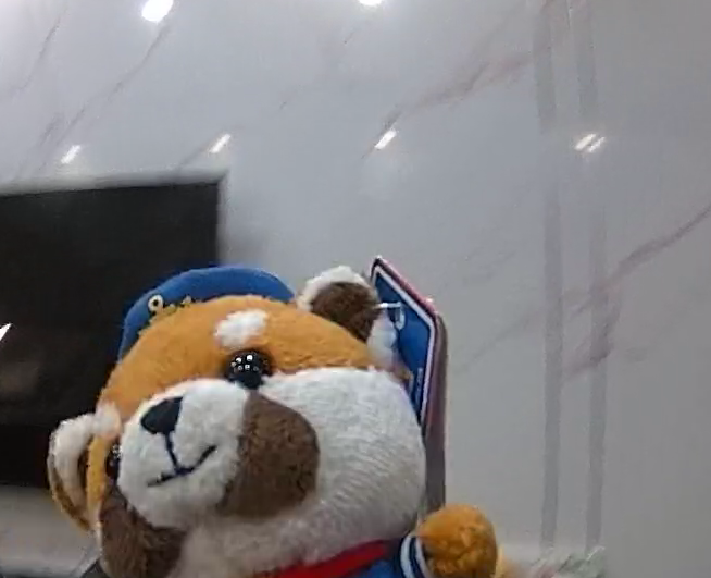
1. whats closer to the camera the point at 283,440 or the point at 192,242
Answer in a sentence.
Checking the point at 283,440 against the point at 192,242, the one with less depth is the point at 283,440.
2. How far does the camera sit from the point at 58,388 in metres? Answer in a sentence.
The z-distance from the camera to the point at 58,388 is 1.68 m.
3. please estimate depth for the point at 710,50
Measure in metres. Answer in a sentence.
In camera coordinates, the point at 710,50 has a depth of 1.79 m.
